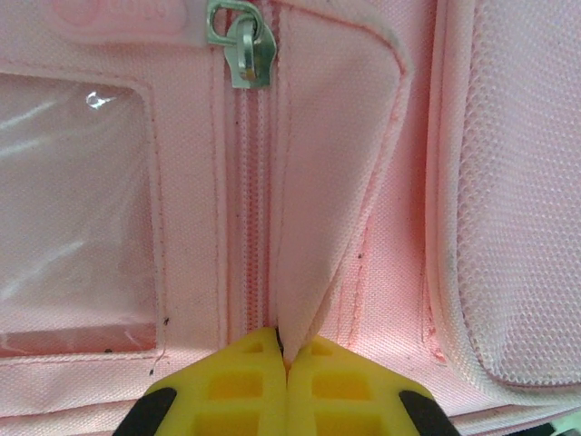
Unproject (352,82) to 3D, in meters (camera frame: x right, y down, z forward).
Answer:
(0.014, -0.028, 0.074)

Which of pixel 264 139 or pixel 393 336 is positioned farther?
pixel 393 336

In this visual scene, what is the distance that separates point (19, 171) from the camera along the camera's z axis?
8.2 centimetres

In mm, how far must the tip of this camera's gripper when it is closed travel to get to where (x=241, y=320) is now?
16

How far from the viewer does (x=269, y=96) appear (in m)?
0.081

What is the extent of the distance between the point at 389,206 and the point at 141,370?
82mm

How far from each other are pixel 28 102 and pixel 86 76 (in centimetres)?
1.5

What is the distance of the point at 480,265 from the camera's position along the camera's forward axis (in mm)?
92

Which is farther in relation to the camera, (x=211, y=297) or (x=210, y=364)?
(x=211, y=297)

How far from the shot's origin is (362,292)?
0.333 ft

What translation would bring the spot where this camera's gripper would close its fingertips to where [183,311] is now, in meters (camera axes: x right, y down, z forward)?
(-0.029, -0.010, 0.002)

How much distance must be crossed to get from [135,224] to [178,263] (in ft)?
0.047

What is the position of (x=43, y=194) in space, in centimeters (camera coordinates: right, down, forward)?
(-5.9, -0.6, 8.5)

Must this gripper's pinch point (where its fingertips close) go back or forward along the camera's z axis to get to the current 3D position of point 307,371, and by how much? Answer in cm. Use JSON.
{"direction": "back", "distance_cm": 2.3}

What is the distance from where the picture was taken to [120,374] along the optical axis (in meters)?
0.097

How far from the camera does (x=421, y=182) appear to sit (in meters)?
0.096

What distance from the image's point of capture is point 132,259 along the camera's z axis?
9.1 cm

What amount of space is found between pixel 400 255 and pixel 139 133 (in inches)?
2.98

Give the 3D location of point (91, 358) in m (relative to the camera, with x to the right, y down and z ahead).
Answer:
(-0.052, 0.037, 0.094)

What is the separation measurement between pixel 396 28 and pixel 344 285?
0.218ft

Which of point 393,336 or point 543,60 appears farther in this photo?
point 393,336

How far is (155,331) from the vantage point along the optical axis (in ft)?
0.314

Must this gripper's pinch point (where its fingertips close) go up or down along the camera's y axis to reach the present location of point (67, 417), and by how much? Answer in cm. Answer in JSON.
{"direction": "down", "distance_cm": 2.0}

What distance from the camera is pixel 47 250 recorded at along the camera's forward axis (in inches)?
3.44

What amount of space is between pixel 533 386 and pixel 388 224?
60mm
